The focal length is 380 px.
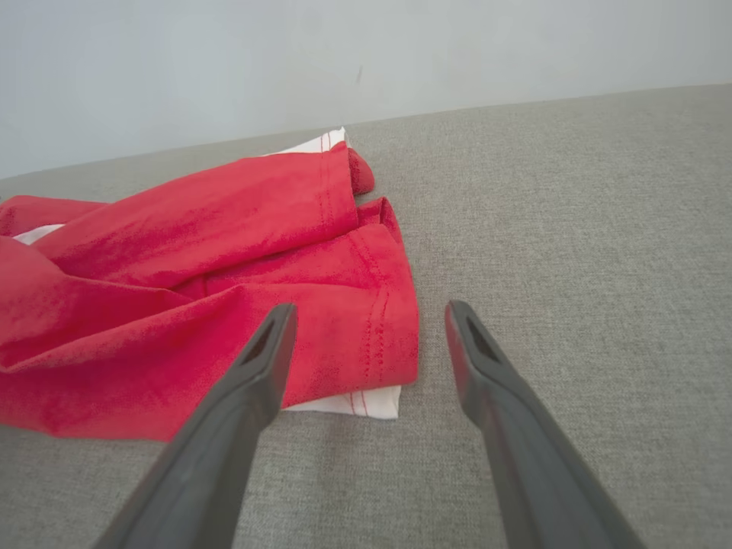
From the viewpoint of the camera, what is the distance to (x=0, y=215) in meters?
0.251

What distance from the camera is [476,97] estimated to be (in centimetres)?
49.1

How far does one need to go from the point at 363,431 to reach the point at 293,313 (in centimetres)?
6.8

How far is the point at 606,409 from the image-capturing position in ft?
0.440

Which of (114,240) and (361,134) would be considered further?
(361,134)

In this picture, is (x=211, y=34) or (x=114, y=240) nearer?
(x=114, y=240)

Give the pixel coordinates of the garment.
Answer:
[162, 304]

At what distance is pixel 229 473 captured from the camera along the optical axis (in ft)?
0.220

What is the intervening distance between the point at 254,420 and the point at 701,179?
0.274 metres

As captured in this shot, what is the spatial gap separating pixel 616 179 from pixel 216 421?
9.96 inches

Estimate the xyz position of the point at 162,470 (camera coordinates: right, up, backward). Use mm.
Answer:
(-35, -34, -63)

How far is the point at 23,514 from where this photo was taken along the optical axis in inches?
6.08

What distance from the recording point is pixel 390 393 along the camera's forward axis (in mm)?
153

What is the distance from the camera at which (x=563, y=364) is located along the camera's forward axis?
0.488 feet

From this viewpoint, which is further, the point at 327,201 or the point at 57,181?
the point at 57,181

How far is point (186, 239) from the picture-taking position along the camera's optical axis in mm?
210

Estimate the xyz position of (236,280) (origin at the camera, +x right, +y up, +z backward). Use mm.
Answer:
(-68, -3, -200)

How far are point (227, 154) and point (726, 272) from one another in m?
0.373
